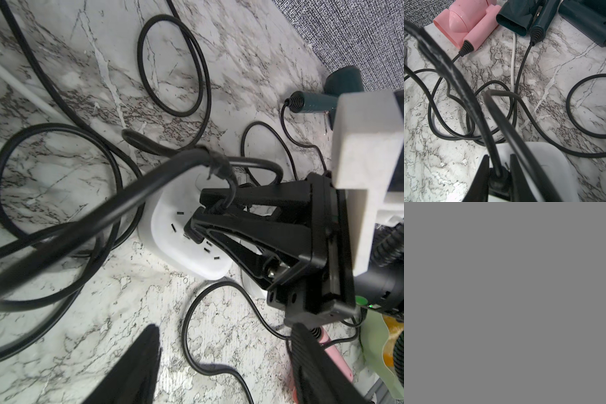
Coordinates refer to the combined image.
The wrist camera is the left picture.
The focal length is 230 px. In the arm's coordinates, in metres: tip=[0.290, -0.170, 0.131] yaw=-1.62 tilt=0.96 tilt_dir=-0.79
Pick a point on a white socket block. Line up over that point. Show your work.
White socket block: at (168, 224)
Spot straight below the gripper: (221, 333)
Offset right in the picture: about 0.025 m, after correcting for the viewing angle (in raw pixels, the point is left of the landing spot)
Offset up in the picture: about 0.051 m
Picture right, in the arm's axes = (cos(yaw), sin(yaw)) = (cos(-1.62), sin(-1.62)) = (-0.049, -0.999)
Picture up, in the arm's axes = (-sin(yaw), cos(yaw)) = (0.999, -0.049)
Move = offset right * picture right + offset up * picture up = 0.025 * (-0.049, -0.999) + 0.051 * (0.999, -0.049) = (0.050, -0.027) m
New position = tip + move = (0.290, -0.170) + (0.050, -0.027) = (0.340, -0.197) m
Distance to move = sqrt(0.050^2 + (-0.027)^2) = 0.057 m
Already lined up (within 0.02 m)? 0.057 >= 0.02, so no
